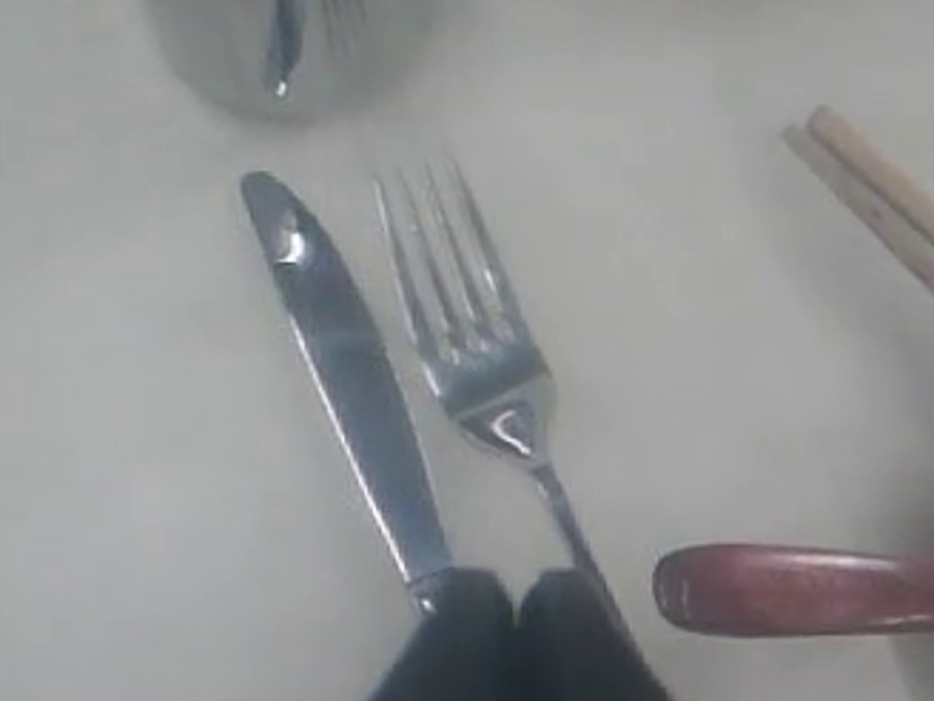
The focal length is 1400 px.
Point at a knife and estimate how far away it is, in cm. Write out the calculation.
Pixel: (348, 383)
Opposite edges: (270, 175), (436, 574)
Size in the image = √((436 - 270)² + (574 - 175)²) = 432 px
Actual size ≈ 10.1 cm
Distance = focal length · actual size / size in the image = 1400 · 10.1 / 432 = 32.7 cm
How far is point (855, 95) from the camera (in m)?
0.356
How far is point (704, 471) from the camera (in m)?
0.323
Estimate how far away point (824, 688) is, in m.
0.312
